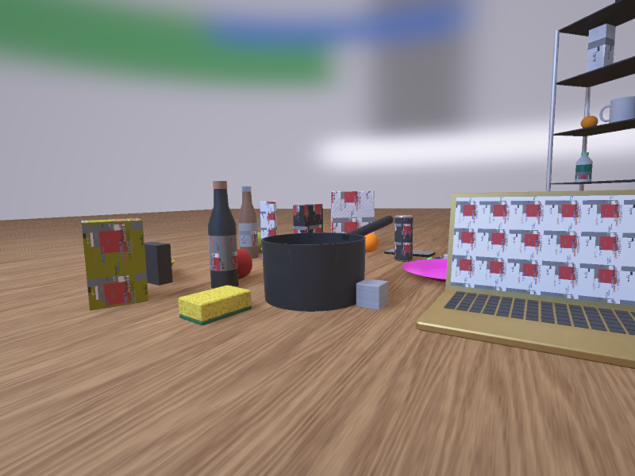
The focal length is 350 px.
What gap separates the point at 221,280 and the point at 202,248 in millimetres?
682

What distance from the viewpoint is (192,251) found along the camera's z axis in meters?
1.331

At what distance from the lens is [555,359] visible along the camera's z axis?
41.2 cm

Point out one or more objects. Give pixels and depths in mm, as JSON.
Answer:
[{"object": "laptop", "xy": [542, 273], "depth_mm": 603}, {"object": "bottle", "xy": [248, 224], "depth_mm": 1120}, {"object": "sponge", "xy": [214, 305], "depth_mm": 558}, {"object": "box", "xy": [114, 262], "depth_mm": 642}]

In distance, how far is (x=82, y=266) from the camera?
106.2 cm

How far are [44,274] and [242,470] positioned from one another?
982 millimetres

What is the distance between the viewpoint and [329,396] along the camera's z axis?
0.345 meters

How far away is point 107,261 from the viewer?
0.636 meters

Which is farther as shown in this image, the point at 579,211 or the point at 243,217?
the point at 243,217

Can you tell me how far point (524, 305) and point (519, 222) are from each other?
150 millimetres

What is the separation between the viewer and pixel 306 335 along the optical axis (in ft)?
1.637

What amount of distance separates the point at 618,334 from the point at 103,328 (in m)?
0.715

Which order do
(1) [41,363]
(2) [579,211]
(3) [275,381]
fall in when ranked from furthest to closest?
(2) [579,211], (1) [41,363], (3) [275,381]

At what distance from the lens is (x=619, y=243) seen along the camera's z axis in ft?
1.818

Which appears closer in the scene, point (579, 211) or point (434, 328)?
point (434, 328)

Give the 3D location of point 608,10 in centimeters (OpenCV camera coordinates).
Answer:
(119.4, -93.4, 145.5)

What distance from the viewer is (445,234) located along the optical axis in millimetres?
1734

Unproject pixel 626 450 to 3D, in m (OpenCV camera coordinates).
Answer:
(0.232, 0.159, 0.266)
